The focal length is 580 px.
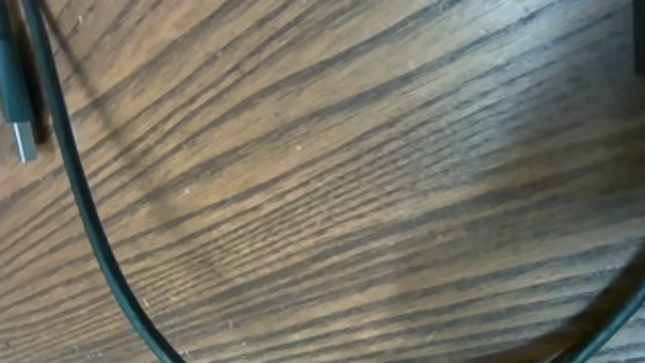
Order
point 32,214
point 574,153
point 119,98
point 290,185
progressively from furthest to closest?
1. point 32,214
2. point 119,98
3. point 290,185
4. point 574,153

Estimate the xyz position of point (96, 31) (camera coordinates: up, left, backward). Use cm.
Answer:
(4.1, 6.2, -16.0)

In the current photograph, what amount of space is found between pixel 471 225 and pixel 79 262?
14.1 cm

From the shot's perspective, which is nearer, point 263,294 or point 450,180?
point 450,180

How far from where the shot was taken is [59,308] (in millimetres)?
215

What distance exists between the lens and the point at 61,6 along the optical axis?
165 millimetres

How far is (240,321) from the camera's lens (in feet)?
0.542

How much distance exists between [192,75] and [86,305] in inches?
4.14

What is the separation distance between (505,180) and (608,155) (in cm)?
1.9

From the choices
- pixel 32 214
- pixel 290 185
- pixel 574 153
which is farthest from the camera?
pixel 32 214

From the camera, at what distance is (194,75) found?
0.147m

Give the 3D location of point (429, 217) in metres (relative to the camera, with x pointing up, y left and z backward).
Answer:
(-0.008, -0.023, -0.125)

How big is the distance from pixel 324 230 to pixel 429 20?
0.055 m

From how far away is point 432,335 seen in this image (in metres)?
0.133

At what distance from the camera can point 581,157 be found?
105 mm

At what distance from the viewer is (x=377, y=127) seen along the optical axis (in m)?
0.125

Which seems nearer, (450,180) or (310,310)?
(450,180)

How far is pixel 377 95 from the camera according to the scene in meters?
0.123

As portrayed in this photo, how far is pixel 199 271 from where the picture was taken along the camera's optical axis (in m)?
0.168

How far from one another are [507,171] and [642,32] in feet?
0.111

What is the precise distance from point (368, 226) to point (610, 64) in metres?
0.060

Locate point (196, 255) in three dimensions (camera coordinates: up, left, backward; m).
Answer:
(-0.021, 0.036, -0.167)

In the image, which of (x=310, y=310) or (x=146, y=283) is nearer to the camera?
(x=310, y=310)
